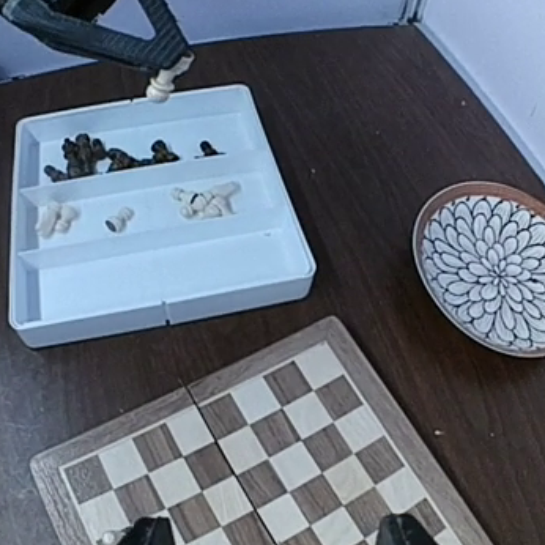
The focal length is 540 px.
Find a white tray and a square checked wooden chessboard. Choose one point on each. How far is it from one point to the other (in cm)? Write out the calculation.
White tray: at (82, 284), depth ≈ 48.3 cm
Square checked wooden chessboard: at (276, 474), depth ≈ 38.1 cm
Difference in the image plane ≈ 22.7 cm
Depth difference = 48.3 - 38.1 = 10.2 cm
Total distance = √(difference in the image plane² + depth difference²) = √(22.7² + 10.2²) = 24.9 cm
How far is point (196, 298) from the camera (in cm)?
44.5
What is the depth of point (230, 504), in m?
0.365
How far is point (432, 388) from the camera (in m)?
0.455
